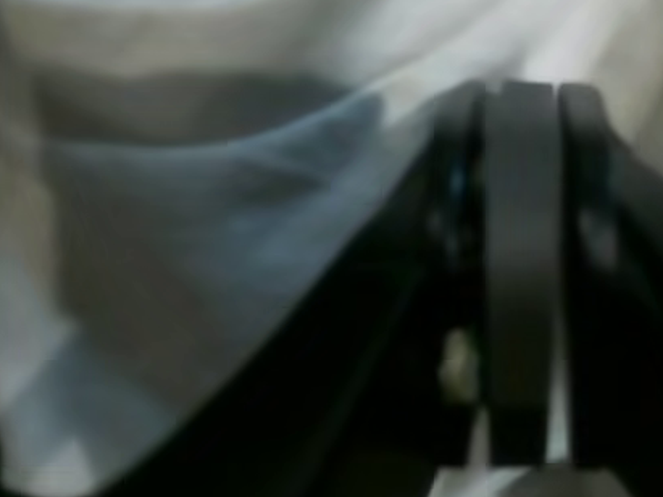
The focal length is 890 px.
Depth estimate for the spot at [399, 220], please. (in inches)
3.6 inches
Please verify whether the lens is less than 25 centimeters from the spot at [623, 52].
yes
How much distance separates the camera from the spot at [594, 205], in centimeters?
8.7 centimeters
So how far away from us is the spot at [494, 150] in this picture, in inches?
3.7 inches
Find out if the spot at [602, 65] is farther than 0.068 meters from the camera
yes
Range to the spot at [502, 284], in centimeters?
8.9 centimeters
